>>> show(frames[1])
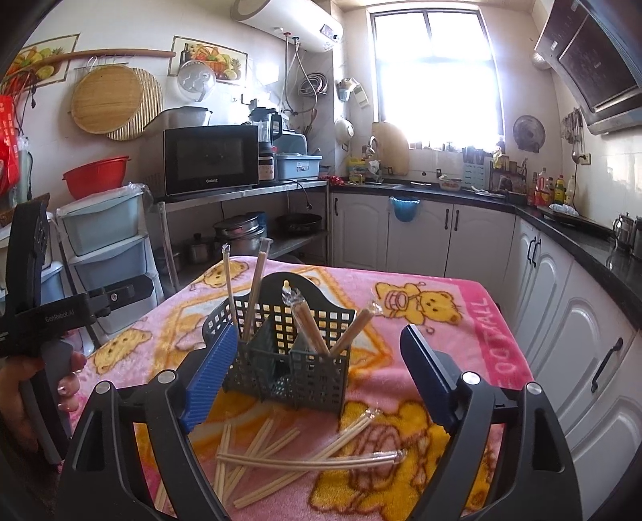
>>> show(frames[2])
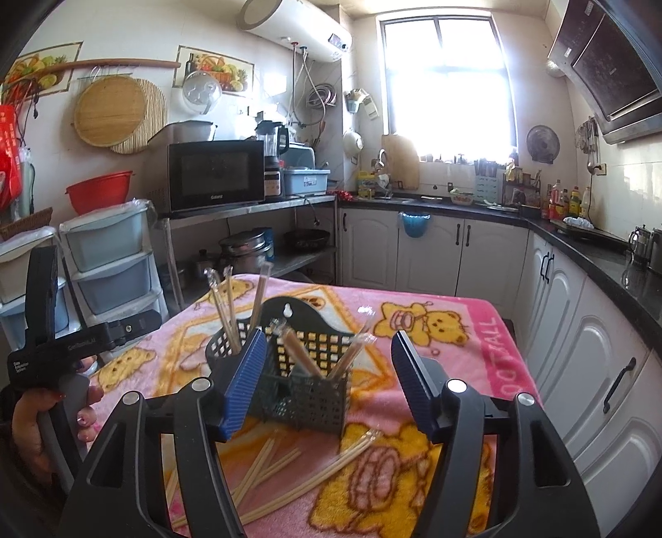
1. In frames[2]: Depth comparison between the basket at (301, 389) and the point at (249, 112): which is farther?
the point at (249, 112)
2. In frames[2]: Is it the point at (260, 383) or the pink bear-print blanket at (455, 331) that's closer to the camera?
the point at (260, 383)
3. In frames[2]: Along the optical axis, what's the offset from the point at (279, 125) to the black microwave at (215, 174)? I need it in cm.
-29.8cm
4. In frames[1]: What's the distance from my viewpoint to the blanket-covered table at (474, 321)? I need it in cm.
42.3cm
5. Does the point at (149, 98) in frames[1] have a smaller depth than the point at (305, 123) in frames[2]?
yes
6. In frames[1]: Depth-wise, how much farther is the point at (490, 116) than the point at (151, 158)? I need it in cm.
60.9cm
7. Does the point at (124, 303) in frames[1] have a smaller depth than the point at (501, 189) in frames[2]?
yes
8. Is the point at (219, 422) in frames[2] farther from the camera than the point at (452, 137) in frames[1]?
no
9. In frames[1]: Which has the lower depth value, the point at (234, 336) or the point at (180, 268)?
the point at (234, 336)
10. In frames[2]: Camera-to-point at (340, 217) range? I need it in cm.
172.9cm
